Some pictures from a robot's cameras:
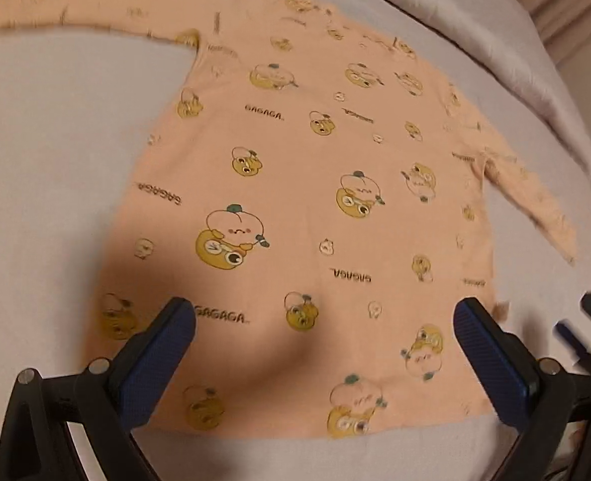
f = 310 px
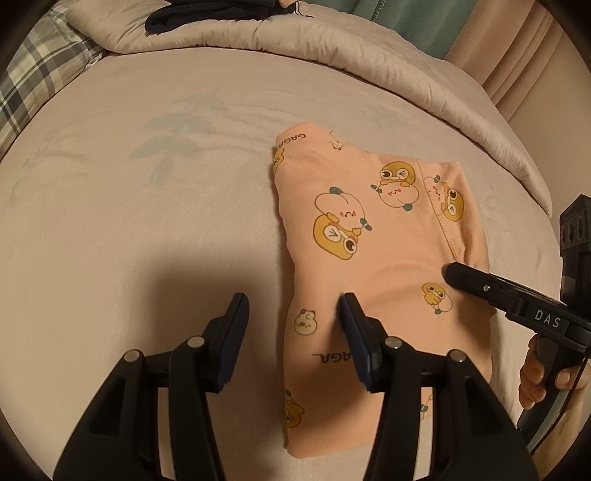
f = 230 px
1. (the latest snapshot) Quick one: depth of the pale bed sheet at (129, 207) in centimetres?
13.0 centimeters
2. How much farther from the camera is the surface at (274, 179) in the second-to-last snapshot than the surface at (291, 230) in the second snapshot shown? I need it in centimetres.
6.2 centimeters
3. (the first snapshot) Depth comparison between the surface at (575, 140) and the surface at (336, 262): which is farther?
the surface at (575, 140)
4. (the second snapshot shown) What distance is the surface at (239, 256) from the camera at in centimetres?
13.8 centimeters
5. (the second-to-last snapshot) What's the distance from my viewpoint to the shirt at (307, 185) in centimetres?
20.4 centimeters
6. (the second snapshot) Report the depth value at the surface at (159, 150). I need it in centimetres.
15.8 centimeters
